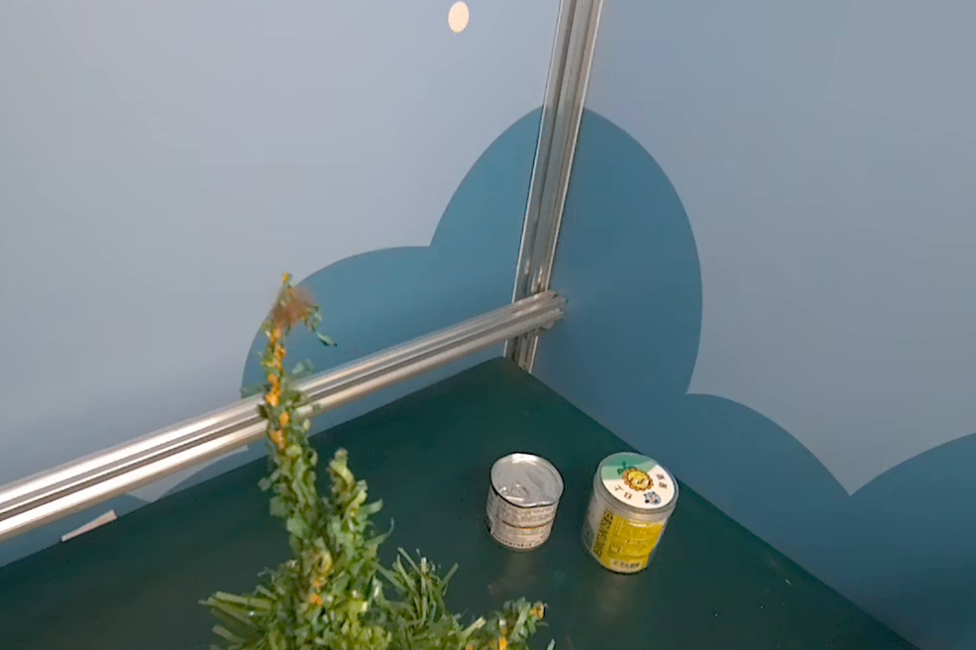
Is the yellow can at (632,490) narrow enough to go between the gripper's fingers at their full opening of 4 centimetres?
no

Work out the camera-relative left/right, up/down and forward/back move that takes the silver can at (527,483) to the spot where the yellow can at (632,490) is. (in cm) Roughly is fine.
10 centimetres to the right, 1 centimetre down and 2 centimetres back

